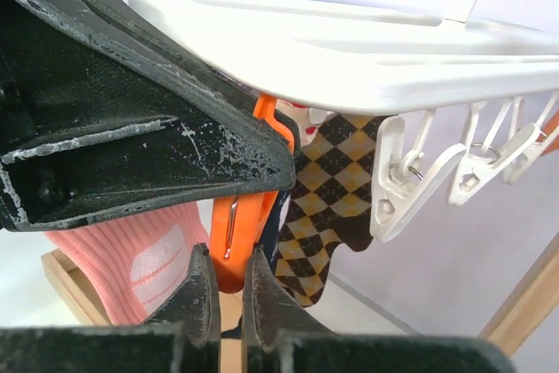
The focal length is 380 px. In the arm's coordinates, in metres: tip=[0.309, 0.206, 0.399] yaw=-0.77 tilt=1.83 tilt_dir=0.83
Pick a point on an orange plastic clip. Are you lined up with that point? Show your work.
Orange plastic clip: pixel (242, 219)
Spot straight below the gripper: (233, 253)
Error right in the picture ~ 0.000 m
Error up in the picture ~ -0.018 m, ignoring height (the point only appears above the landing spot because of the viewpoint)
Picture right, in the arm's axes = (cos(yaw), sin(yaw)) = (cos(-0.77), sin(-0.77)) = (0.718, -0.696)
Picture up, in the arm's axes = (-sin(yaw), cos(yaw)) = (0.696, 0.718)
Move = error right * picture right + error up * picture up = 0.000 * (0.718, -0.696) + (-0.018) * (0.696, 0.718) = (-0.013, -0.013) m
Goal = tip + move = (0.309, 0.206) + (-0.013, -0.013) = (0.296, 0.193) m
Distance to move = sqrt((-0.013)**2 + (-0.013)**2) = 0.018 m
Lined up (within 0.02 m)? 0.018 < 0.02, so yes
